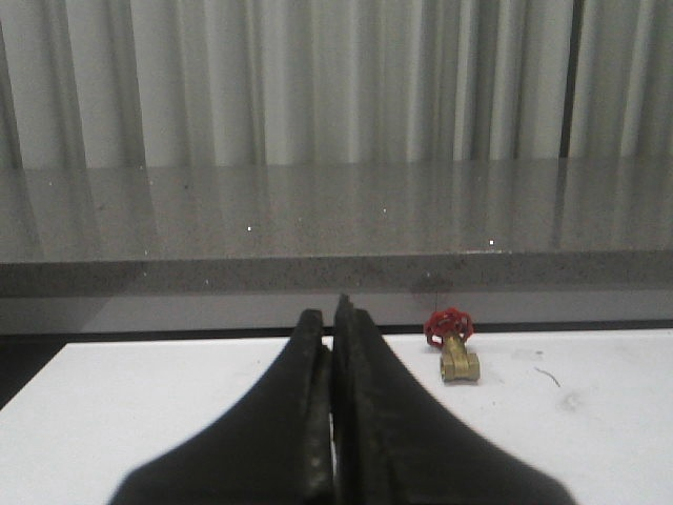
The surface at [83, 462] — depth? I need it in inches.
The depth is 15.7 in.
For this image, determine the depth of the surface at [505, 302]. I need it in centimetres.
58.3 cm or so.
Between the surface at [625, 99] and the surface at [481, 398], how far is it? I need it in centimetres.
Roughly 95.3 cm.
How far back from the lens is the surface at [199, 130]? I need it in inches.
Roughly 46.8 in.
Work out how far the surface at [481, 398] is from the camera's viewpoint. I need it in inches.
Estimated at 18.3 in.
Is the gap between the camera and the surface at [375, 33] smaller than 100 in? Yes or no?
yes
